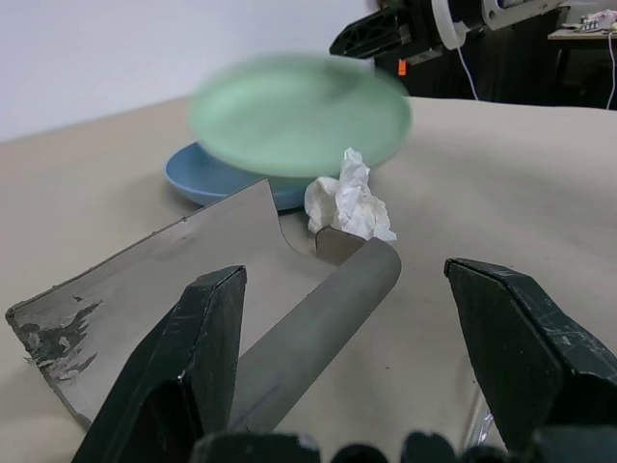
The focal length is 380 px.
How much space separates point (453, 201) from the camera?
303 millimetres

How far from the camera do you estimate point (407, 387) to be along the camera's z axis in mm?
159

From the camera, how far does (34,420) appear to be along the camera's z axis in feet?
0.491

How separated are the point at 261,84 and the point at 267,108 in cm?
2.5

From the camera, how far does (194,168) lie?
1.213ft

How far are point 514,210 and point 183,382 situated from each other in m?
0.290

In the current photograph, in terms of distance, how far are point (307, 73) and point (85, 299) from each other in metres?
0.251

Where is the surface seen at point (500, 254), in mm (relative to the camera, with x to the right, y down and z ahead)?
(121, 13, 238)

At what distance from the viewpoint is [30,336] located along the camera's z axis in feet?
0.512

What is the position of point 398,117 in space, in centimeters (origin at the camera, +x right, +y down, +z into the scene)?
(6.9, -8.9, 29.1)

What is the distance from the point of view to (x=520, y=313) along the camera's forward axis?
0.070 meters

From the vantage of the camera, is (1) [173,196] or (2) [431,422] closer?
(2) [431,422]

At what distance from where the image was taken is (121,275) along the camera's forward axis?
0.177 meters

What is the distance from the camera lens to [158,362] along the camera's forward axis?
0.062 m

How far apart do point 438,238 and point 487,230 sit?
0.039 m

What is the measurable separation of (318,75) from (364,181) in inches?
5.27

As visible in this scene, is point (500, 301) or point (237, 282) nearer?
point (500, 301)

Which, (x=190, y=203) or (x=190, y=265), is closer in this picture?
(x=190, y=265)

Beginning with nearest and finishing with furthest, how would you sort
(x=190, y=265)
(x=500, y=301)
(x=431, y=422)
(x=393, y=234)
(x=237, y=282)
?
(x=500, y=301)
(x=237, y=282)
(x=431, y=422)
(x=190, y=265)
(x=393, y=234)

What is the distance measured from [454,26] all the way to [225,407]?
270 mm

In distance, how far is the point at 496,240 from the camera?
0.826 feet

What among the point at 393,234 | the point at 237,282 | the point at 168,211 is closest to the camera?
the point at 237,282

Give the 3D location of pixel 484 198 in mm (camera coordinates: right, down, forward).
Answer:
(142, -28, 306)
